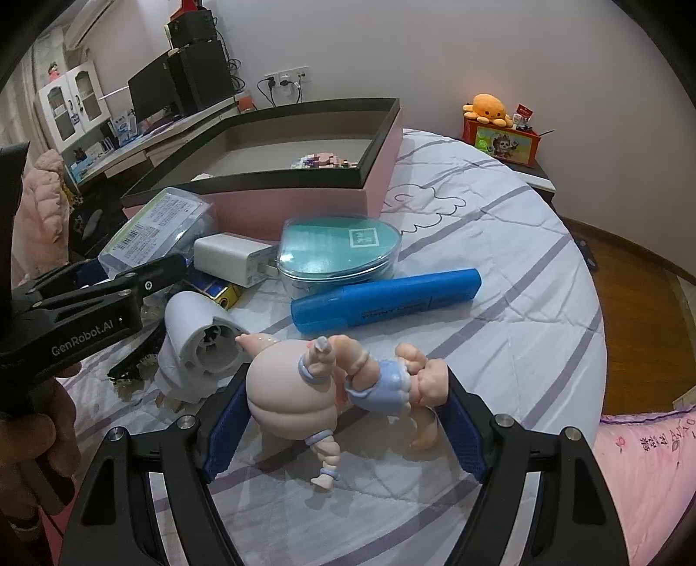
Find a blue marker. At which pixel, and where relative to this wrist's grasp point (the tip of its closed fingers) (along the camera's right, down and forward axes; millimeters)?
[386, 300], offset (21, -36, 3)

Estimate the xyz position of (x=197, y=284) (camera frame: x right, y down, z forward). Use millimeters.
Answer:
(-101, -10, 168)

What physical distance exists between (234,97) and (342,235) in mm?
1430

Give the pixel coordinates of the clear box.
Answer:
[157, 227]

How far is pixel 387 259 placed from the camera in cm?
14.1

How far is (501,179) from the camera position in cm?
22.2

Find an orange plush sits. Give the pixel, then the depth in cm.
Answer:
(486,109), 73.8 cm

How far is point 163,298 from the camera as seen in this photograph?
0.154 meters

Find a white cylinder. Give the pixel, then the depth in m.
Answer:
(195, 343), 0.110 m

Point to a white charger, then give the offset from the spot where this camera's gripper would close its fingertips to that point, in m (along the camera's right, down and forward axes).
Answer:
[235,257], offset (-0.067, -0.062, 0.025)

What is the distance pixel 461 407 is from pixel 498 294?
9.5 centimetres

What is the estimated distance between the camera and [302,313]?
0.136 m

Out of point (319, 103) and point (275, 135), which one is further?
point (275, 135)

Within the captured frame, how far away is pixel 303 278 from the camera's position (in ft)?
0.449

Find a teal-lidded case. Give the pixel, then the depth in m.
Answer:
[339, 248], 0.145 m

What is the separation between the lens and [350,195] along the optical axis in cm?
15.3

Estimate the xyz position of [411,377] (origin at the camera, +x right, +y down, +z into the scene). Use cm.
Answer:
(2.4, 2.8, 8.9)

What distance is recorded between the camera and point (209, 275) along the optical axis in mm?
172

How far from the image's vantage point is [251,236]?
20.3cm

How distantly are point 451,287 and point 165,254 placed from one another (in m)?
0.171

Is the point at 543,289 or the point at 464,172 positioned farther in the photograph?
the point at 464,172

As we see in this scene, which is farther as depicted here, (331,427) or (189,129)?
(189,129)

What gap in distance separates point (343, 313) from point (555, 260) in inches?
6.40
